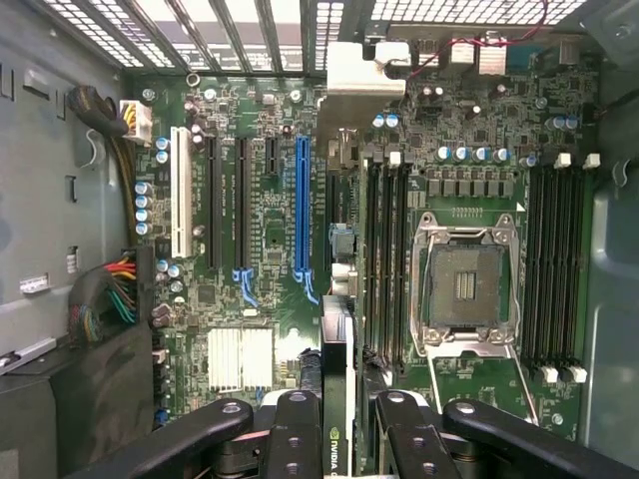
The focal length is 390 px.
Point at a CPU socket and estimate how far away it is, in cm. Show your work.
Position in the image: (464, 266)
Opposite edges: (464, 227), (464, 343)
Size in the image = 343 - 227 = 116 px
Physical size ≈ 8.2 cm
Depth = focal length × physical size / size in the image = 390 × 8.2 / 116 = 27.6 cm
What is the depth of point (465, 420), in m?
0.095
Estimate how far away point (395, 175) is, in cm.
26.8
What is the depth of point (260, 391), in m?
0.279
